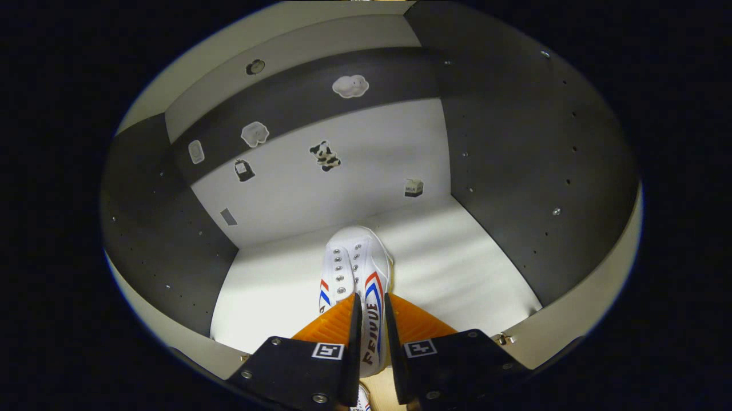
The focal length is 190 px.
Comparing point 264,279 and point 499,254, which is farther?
point 264,279

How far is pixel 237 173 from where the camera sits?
0.811 ft

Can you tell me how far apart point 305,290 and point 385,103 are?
1.079ft

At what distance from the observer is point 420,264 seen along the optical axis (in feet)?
0.74

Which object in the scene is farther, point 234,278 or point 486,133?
point 234,278

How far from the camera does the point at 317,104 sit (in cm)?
20.8

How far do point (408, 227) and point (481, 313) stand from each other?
0.19 metres

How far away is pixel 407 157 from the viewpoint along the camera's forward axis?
0.912 ft

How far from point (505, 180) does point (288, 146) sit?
29.2 centimetres

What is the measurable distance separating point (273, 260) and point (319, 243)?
10.3 cm

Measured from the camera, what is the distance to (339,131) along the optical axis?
0.24 meters

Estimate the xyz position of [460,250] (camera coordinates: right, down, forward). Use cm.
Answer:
(12.8, 6.4, 22.4)

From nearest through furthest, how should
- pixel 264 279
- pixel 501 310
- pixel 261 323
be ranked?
pixel 501 310
pixel 261 323
pixel 264 279

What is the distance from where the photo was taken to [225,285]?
10.30 inches

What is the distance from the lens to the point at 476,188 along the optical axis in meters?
0.23

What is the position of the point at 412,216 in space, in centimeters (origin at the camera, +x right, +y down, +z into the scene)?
(7.8, 1.2, 31.1)

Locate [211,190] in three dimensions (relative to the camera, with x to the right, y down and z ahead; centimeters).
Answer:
(-29.7, -4.2, 25.3)

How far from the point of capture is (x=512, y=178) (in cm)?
14.3

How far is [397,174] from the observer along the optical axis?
0.29 meters

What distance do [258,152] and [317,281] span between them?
24.1 centimetres

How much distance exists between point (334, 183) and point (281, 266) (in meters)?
0.19

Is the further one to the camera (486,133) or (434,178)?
(434,178)

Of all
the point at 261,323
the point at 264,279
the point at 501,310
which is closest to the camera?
the point at 501,310
